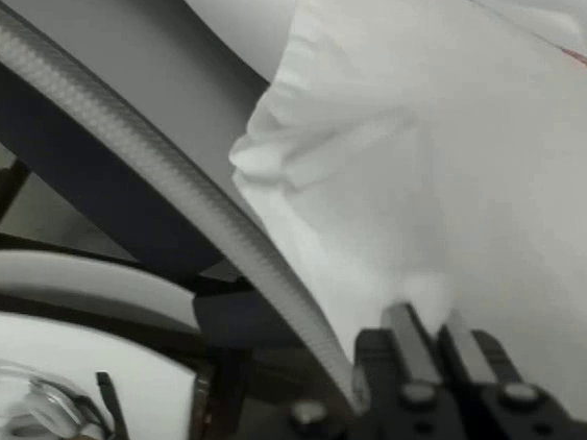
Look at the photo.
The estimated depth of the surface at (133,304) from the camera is 124.4 cm.
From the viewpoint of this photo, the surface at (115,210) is 113.1 cm away.
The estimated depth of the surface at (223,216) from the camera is 35.7 cm.
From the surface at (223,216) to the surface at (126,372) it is 85.9 cm.
